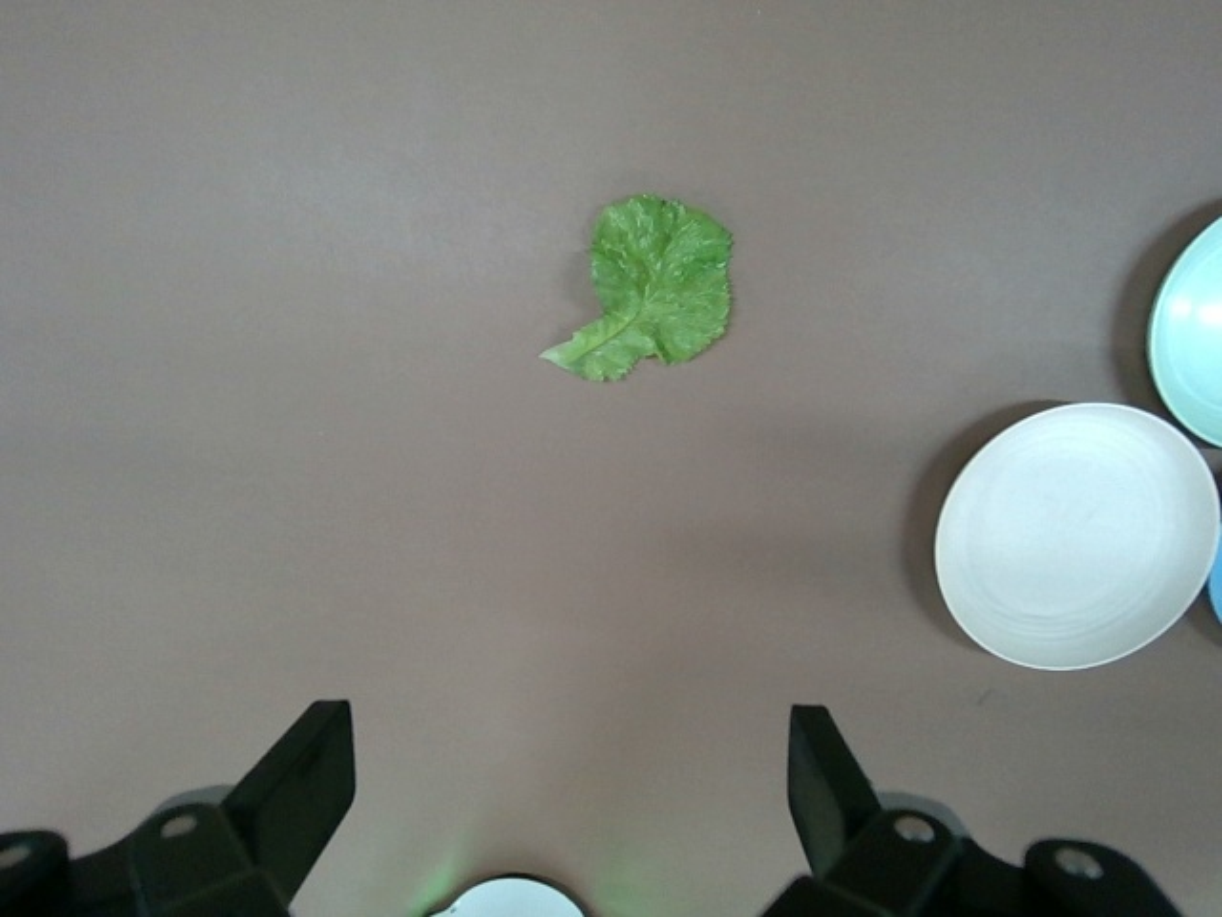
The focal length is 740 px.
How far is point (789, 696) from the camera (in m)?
0.66
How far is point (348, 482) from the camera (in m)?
0.63
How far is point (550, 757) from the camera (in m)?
0.68
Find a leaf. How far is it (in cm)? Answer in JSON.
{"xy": [659, 253], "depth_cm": 57.3}
